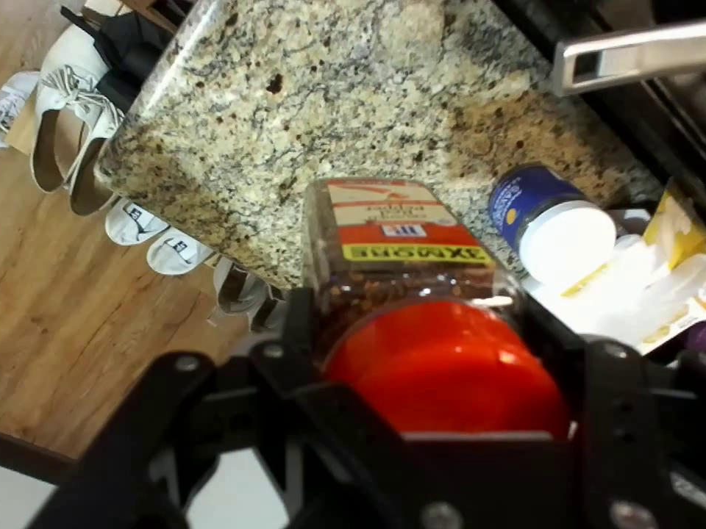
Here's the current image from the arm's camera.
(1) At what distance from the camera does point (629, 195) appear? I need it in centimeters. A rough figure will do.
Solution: 48
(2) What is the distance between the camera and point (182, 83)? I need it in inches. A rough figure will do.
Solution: 15
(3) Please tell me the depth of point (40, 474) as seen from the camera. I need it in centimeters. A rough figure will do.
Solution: 166
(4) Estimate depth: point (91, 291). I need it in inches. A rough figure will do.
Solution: 58
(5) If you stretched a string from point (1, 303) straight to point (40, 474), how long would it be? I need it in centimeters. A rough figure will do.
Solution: 60
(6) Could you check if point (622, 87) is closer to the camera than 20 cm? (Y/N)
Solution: N.
